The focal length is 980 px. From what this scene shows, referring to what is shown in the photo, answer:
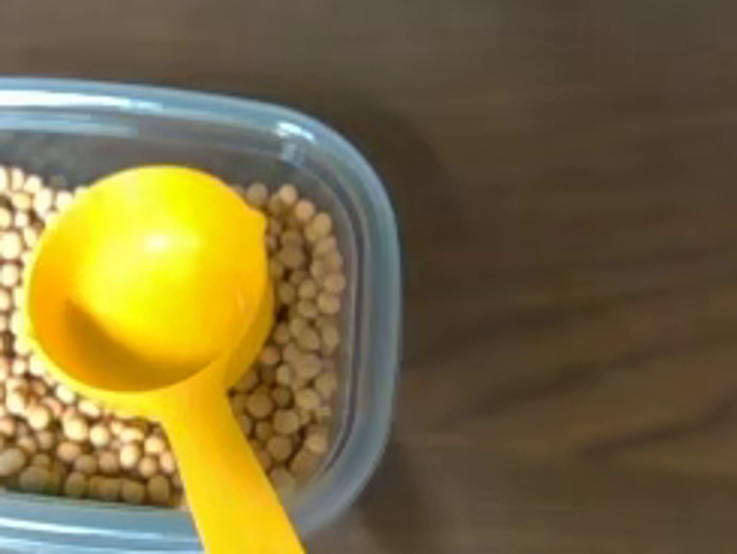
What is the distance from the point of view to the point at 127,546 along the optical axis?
0.721 feet

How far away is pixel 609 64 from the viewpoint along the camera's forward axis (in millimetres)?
364

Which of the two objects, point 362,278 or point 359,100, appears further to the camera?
point 359,100

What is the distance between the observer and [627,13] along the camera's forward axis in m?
0.372

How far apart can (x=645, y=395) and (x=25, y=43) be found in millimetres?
234

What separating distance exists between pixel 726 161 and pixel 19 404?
0.243 meters

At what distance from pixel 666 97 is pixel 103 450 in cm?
22.6

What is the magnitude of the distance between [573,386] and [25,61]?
21.1 centimetres

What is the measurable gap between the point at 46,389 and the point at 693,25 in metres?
0.254

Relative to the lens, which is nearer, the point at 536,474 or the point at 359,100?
the point at 536,474

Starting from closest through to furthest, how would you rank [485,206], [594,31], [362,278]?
1. [362,278]
2. [485,206]
3. [594,31]

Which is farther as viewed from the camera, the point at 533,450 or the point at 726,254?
the point at 726,254

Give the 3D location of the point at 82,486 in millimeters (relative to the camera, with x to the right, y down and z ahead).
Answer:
(-72, 53, 238)

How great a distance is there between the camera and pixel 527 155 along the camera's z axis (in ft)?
1.142

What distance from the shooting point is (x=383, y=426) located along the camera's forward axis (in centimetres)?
24.4

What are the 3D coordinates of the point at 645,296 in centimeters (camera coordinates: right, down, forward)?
(8.4, 0.7, 33.8)

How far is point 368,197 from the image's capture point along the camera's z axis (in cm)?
26.1

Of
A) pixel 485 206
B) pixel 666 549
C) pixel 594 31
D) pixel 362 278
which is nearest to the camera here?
pixel 362 278

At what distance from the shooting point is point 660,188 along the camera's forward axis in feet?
1.152

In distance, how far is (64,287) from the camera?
25.6 cm

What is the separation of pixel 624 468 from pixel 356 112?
5.57 inches

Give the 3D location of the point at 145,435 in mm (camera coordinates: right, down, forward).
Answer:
(-58, 41, 248)

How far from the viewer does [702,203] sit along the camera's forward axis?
0.352 metres
